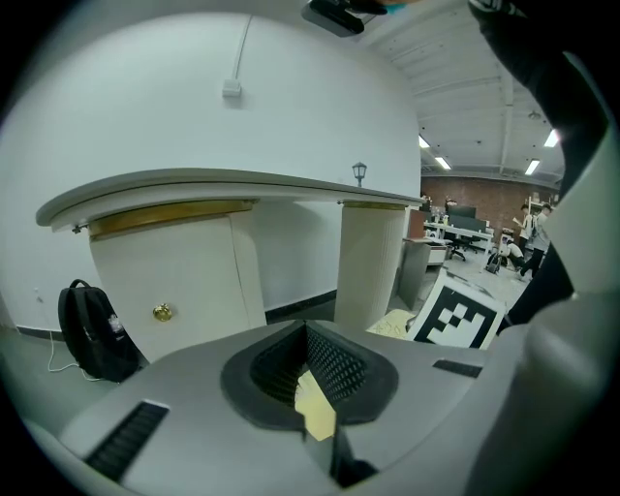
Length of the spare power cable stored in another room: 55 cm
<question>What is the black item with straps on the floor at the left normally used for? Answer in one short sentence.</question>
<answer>It is a backpack, normally used for carrying belongings.</answer>
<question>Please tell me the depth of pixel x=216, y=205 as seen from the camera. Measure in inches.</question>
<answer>7.8 inches.</answer>
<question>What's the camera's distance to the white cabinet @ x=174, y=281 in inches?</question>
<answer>6.3 inches.</answer>
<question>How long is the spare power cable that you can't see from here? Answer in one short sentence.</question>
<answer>The spare power cable is 55 cm long.</answer>
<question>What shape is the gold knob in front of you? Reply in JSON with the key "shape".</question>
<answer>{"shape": "round"}</answer>
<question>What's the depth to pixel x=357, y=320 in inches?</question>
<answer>26.1 inches.</answer>
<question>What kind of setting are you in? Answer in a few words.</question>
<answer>An indoor office or lab space</answer>
